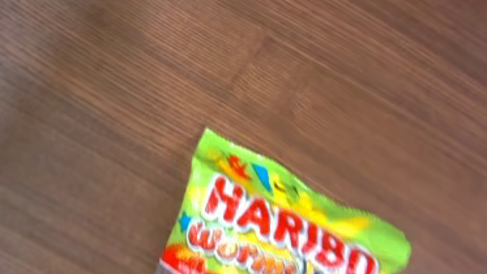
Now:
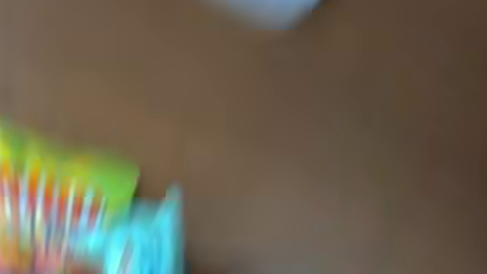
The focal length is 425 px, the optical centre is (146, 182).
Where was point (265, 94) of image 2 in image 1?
out of view
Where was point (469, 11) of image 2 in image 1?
out of view
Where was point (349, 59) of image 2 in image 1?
out of view
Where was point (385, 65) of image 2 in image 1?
out of view
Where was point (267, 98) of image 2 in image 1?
out of view
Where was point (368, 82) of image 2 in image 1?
out of view
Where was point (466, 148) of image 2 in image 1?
out of view
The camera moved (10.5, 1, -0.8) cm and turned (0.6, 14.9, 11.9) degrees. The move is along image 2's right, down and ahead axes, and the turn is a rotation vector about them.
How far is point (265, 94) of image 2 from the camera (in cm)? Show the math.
In image 1: out of view, so can't triangulate
Estimated depth ~ 35.5 cm
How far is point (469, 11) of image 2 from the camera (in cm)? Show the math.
In image 1: out of view, so can't triangulate
Estimated depth ~ 43.9 cm
